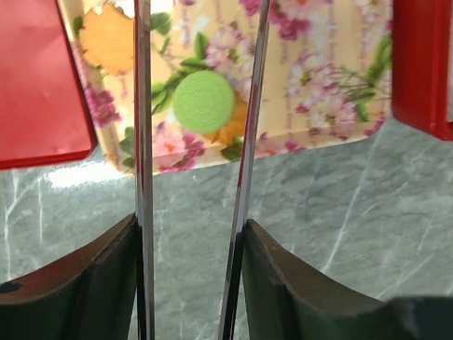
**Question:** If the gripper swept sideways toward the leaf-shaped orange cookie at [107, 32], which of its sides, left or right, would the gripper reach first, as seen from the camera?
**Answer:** right

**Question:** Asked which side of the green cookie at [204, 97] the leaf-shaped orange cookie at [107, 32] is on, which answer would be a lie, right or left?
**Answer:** right

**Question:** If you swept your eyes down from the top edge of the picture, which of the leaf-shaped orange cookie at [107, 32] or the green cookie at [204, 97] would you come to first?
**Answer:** the leaf-shaped orange cookie

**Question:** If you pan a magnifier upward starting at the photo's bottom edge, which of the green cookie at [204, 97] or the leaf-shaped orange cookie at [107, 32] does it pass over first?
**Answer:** the green cookie

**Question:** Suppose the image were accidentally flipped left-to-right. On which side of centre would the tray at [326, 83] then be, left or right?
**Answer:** left

